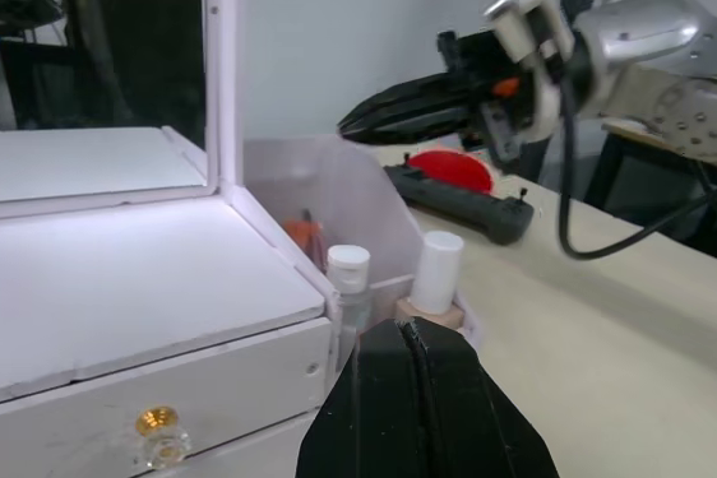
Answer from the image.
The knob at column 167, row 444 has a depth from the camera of 0.190 meters.
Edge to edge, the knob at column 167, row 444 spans 0.016 meters.
